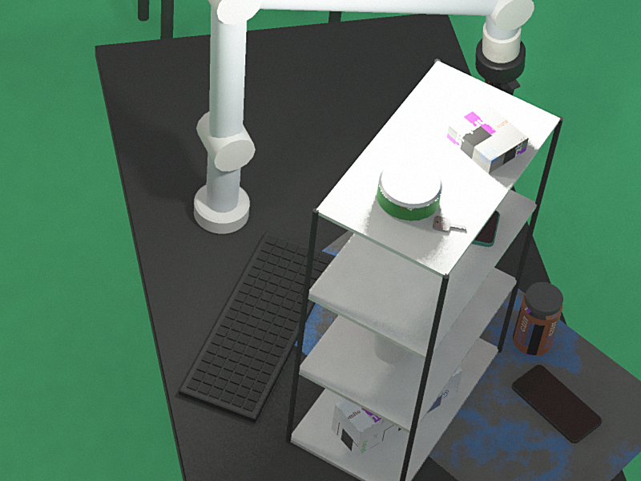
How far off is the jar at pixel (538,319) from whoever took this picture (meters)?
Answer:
2.87 meters
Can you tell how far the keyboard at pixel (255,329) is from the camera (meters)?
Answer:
2.92 meters
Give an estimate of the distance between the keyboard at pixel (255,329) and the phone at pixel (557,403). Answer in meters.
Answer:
0.50 meters
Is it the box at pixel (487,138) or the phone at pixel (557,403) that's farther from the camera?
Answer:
the phone
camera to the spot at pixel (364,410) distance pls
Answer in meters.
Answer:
2.77 meters
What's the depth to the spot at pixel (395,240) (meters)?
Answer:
2.37 meters
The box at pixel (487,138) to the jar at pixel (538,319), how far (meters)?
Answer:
0.50 meters
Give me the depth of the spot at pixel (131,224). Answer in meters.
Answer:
3.08 meters
